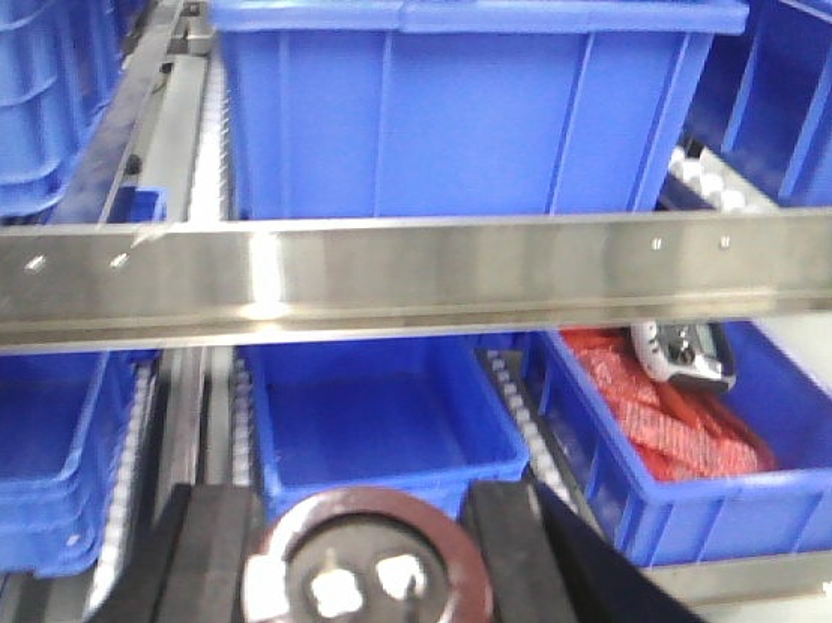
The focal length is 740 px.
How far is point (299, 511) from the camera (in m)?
0.099
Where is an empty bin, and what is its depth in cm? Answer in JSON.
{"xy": [368, 415], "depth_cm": 107.9}
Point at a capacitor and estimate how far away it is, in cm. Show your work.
Location: (368, 584)
Endpoints: (242, 603), (493, 603)
Span in pixels = 493 - 242 = 251 px
True span ≈ 2.9 cm
Distance from the camera = focal length × true span / span in pixels = 740 × 2.9 / 251 = 8.5 cm
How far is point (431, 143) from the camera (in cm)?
53.4
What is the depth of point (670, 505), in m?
0.889
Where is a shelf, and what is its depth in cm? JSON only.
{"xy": [328, 287], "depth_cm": 55.5}
